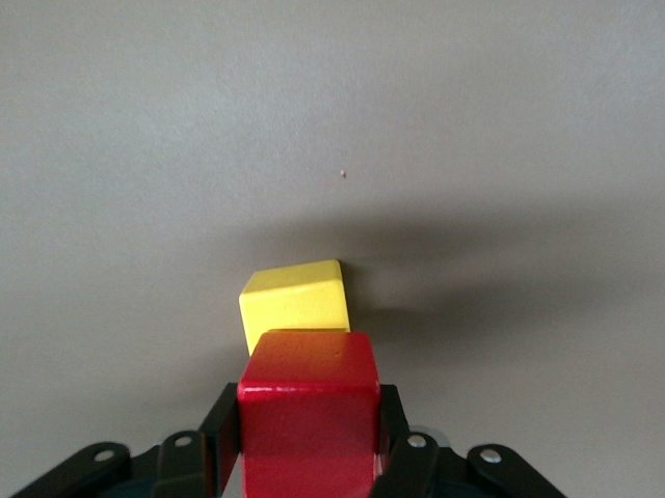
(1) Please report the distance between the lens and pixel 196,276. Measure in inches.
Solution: 9.2 inches
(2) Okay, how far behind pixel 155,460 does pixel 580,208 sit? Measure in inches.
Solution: 4.7 inches
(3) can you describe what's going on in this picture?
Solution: a black gripper has a shiny red block between its fingers, with a yellow block just beyond it. they're over a plain grey surface, with a soft dark shadow stretching off to the right.
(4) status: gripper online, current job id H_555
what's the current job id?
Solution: it's H_555
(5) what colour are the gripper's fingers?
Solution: the gripper's fingers are black.
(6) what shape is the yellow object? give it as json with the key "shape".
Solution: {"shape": "cube"}
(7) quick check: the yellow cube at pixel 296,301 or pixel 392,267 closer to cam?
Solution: the yellow cube at pixel 296,301
